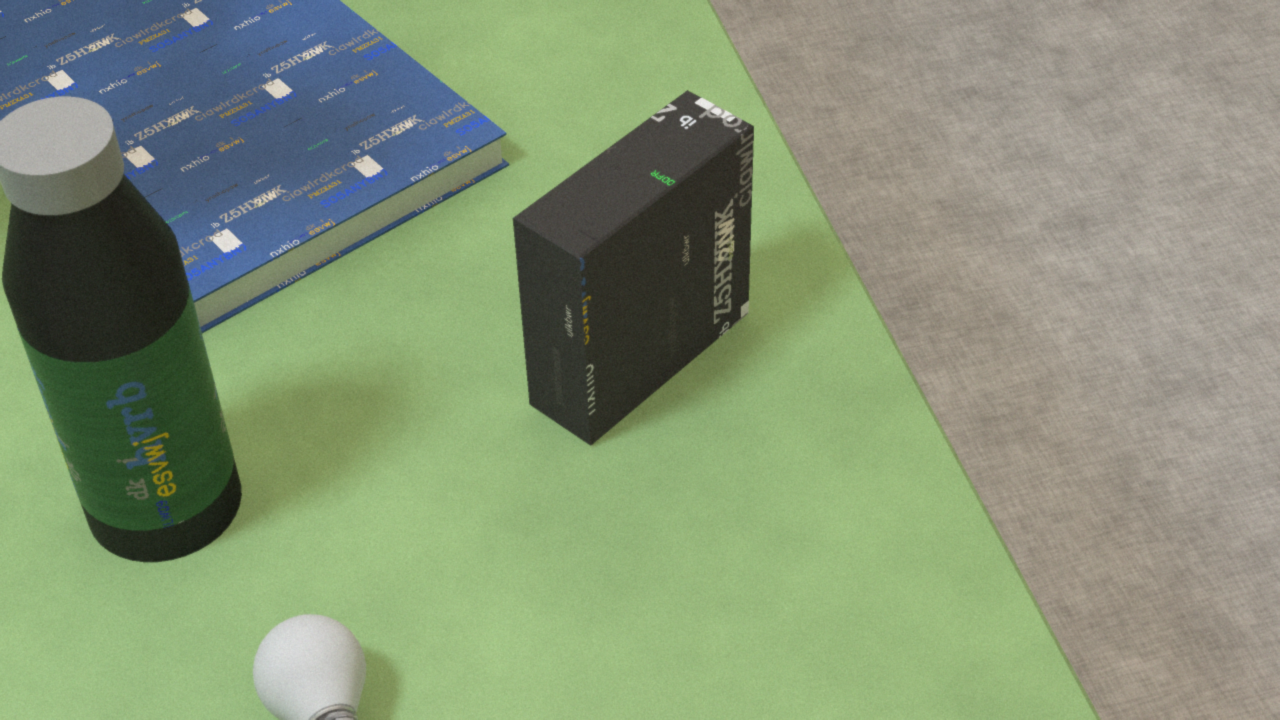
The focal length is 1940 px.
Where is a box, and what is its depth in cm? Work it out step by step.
Pixel: (635, 264)
Endpoints: (525, 354), (752, 163)
Span in the image = √((752 − 525)² + (354 − 163)²) = 297 px
Real span ≈ 8.9 cm
Depth = focal length × real span ÷ span in the image = 1940 × 8.9 ÷ 297 = 58.1 cm
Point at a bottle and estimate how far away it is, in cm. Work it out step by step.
Pixel: (113, 337)
Endpoints: (28, 357), (192, 299)
Span in the image = √((192 − 28)² + (357 − 299)²) = 174 px
Real span ≈ 4.5 cm
Depth = focal length × real span ÷ span in the image = 1940 × 4.5 ÷ 174 = 50.2 cm
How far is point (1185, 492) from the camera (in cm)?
151.9
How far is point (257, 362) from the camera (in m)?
0.620
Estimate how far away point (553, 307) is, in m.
0.560
